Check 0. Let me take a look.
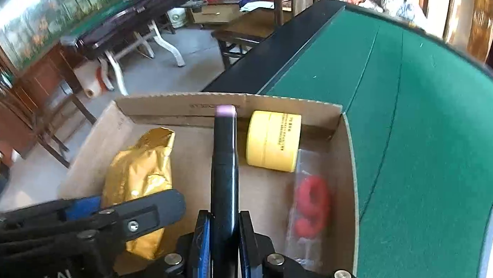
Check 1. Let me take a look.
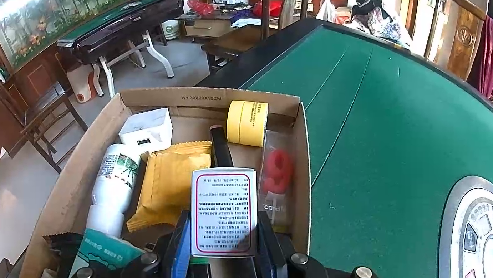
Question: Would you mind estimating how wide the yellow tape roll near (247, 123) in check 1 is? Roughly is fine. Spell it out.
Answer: three centimetres

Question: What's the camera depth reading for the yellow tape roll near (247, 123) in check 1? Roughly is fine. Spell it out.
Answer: eighteen centimetres

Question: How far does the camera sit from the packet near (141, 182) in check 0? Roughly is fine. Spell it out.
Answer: twelve centimetres

